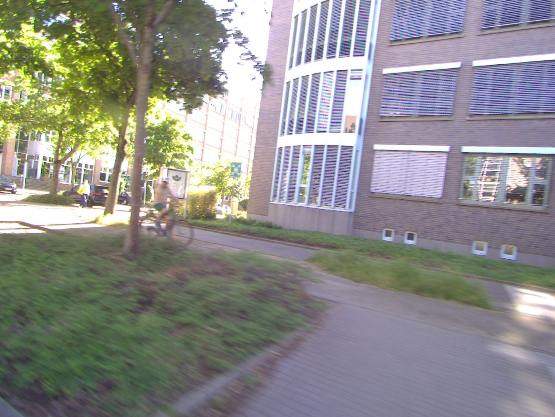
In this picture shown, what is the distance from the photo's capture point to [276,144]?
64.1ft

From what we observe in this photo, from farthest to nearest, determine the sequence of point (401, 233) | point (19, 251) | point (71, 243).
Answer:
point (401, 233)
point (71, 243)
point (19, 251)

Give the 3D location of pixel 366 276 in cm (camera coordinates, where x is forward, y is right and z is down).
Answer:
(743, 193, 140)

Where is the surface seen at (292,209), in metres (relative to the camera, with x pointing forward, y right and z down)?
(17.93, 0.76, 0.03)

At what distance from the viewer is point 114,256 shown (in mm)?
5140

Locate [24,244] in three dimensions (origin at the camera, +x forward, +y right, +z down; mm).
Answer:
(4907, -3732, 511)

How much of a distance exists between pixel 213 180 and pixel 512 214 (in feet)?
83.6

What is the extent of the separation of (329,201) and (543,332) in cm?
1194

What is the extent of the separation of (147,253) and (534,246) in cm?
1471

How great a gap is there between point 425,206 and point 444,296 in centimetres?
998

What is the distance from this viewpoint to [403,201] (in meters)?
16.2

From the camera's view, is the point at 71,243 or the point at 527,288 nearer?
the point at 71,243

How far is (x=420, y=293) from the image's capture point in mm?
6738

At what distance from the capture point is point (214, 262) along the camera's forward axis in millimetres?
5102

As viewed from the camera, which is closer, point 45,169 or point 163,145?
point 163,145

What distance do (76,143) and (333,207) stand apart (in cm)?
1620

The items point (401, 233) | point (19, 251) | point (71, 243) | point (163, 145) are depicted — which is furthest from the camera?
point (163, 145)

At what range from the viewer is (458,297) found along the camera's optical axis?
641cm

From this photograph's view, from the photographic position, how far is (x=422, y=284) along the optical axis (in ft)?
22.4

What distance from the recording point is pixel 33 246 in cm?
489

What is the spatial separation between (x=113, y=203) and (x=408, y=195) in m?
12.6

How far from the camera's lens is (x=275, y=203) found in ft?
62.1

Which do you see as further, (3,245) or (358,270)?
(358,270)
